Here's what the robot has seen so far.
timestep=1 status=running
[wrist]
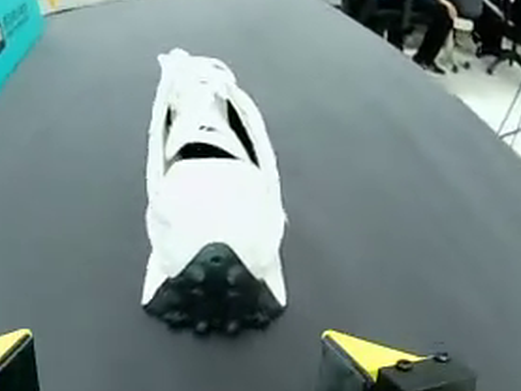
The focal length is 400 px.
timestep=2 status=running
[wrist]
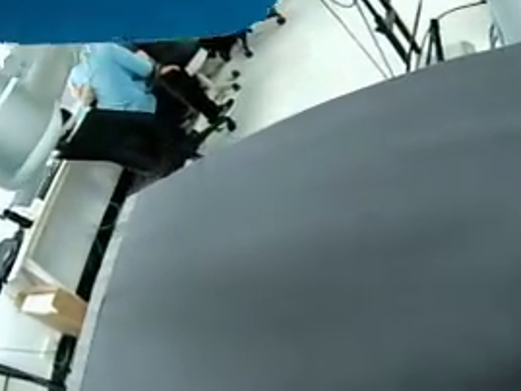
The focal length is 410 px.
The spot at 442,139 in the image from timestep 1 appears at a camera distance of 433 mm.
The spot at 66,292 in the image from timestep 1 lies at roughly 251 mm from the camera.
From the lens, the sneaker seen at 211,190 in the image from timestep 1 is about 206 mm away.
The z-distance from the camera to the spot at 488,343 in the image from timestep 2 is 258 mm.
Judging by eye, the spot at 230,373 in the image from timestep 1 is 220 mm from the camera.
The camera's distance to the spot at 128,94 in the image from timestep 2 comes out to 2066 mm.
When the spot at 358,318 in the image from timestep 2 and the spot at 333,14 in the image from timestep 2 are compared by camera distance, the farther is the spot at 333,14 in the image from timestep 2.
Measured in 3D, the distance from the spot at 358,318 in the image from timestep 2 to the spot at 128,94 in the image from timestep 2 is 2000 mm.
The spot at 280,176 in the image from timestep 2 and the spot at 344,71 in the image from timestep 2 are 1750 mm apart.
